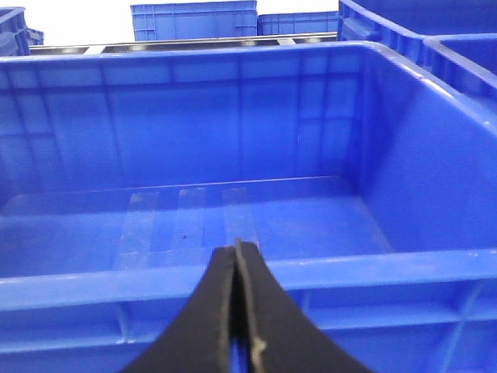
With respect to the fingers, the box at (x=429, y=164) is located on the right.
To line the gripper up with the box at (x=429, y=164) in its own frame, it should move 0.15 metres to the right and 0.04 metres down.
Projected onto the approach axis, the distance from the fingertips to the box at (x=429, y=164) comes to 0.19 metres.
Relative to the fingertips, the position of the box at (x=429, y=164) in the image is higher.
